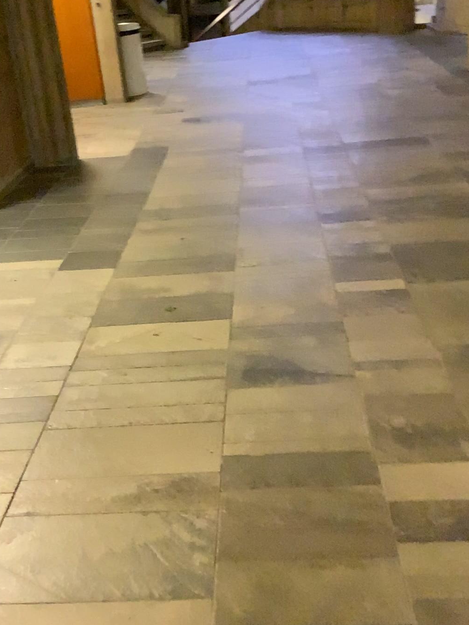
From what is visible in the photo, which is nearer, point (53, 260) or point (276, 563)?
point (276, 563)

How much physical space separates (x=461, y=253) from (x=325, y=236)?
68 centimetres

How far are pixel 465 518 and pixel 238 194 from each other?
2.93 metres

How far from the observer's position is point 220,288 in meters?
3.34

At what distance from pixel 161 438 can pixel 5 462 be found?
0.49m

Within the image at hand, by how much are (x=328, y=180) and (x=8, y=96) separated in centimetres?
220

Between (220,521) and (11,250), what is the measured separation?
8.04ft

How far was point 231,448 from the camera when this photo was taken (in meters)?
2.31

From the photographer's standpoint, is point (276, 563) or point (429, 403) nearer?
point (276, 563)

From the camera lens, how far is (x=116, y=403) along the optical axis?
2574 millimetres

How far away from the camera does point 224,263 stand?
359cm

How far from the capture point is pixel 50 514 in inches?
82.2

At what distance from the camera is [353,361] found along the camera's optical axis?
2700mm

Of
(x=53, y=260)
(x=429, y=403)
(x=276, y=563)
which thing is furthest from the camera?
(x=53, y=260)

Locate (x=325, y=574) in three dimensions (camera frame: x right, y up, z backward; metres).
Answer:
(0.22, -0.63, -1.84)

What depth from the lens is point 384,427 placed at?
2.34 metres

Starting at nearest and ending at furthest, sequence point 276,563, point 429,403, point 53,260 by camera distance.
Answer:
point 276,563
point 429,403
point 53,260

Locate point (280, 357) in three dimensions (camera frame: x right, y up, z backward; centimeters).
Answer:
(17, -17, -276)

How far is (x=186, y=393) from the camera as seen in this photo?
2.60 meters

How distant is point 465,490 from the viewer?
2059 mm

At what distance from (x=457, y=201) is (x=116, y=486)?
2754 millimetres

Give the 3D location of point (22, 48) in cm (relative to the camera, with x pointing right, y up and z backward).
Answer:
(-142, 177, -485)
